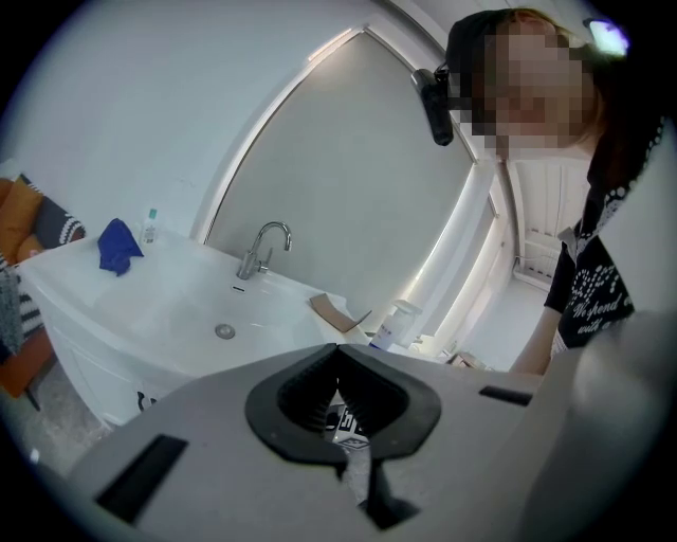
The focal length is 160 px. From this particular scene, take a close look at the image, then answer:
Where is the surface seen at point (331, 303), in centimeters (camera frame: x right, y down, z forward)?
(-2.5, 17.4, 76.6)

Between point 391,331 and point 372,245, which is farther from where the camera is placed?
point 372,245

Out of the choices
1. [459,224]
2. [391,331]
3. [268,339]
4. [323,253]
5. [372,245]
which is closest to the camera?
[391,331]

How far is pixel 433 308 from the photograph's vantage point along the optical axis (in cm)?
138.1

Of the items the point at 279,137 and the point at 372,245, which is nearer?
the point at 279,137

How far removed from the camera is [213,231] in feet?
2.168

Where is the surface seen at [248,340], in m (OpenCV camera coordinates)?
(-0.308, 0.253, 0.484)

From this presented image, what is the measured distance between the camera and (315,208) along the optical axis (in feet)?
2.715

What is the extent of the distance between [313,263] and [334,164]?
22.54 inches

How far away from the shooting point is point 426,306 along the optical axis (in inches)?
52.17

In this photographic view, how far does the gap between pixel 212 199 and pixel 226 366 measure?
662 mm

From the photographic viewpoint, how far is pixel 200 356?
332 mm

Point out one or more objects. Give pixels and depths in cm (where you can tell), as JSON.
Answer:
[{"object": "faucet", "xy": [248, 264], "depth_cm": 55.4}, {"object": "sink basin", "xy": [201, 308], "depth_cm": 44.1}, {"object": "blue cloth", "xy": [115, 245]}]

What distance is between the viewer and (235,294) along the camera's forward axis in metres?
0.519

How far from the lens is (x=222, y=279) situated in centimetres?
50.7

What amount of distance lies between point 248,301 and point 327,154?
811 millimetres

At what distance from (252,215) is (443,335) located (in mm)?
2613

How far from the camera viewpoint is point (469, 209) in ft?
3.996
